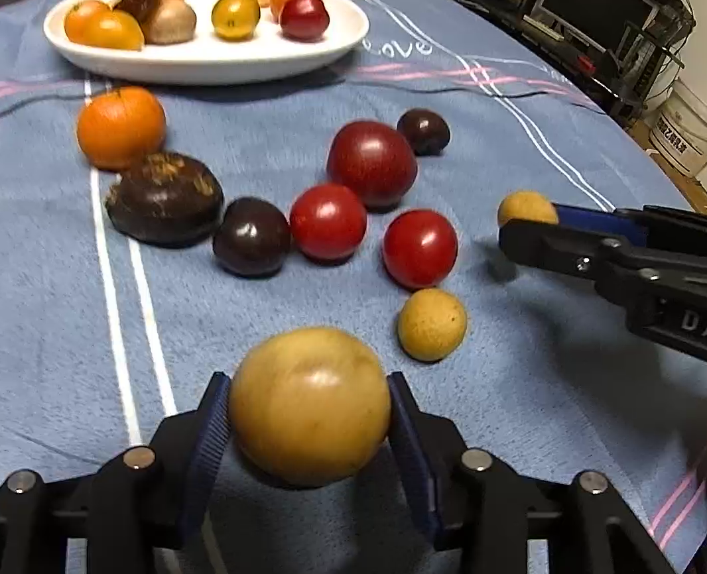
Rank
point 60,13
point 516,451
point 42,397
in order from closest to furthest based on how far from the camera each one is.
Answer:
point 42,397, point 516,451, point 60,13

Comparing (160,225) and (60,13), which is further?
(60,13)

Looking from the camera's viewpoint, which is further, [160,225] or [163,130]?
[163,130]

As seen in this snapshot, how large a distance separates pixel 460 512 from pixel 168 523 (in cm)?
5.3

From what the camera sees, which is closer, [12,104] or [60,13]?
[12,104]

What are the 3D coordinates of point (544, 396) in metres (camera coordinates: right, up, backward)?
(0.081, -0.045, -0.154)

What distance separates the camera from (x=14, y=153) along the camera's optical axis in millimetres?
151

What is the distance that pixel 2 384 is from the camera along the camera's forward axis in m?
0.097

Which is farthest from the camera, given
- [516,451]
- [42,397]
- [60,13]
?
[60,13]

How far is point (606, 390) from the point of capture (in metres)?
0.165

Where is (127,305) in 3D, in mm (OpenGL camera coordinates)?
(-81, -7, -130)

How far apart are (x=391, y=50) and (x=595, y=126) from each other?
0.229 meters

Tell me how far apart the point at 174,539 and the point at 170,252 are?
11.4 centimetres

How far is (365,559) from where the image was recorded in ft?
0.337

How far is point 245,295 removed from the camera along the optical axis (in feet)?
0.479

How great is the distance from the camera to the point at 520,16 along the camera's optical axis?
39.02 inches

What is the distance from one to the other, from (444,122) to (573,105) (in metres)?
0.243

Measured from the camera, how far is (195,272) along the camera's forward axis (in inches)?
5.70

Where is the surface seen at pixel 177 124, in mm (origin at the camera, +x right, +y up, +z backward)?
(-91, 86, -188)

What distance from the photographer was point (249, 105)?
0.214m

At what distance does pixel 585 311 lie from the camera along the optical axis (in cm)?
19.2

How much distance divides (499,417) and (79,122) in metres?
0.220

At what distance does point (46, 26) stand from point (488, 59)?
0.394m
